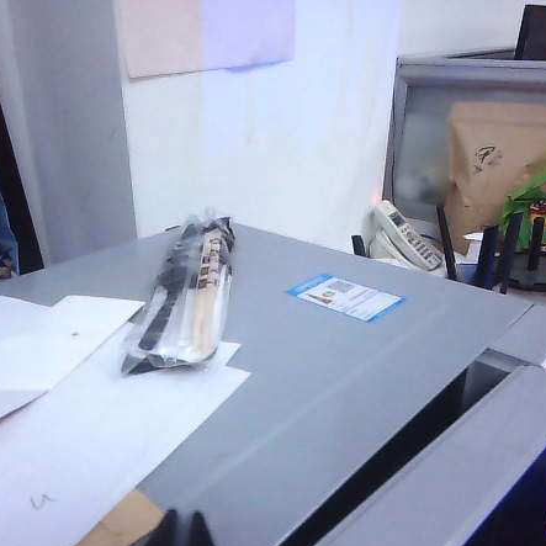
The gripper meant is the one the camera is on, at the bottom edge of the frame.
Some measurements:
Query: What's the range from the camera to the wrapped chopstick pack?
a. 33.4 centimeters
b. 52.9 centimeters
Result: a
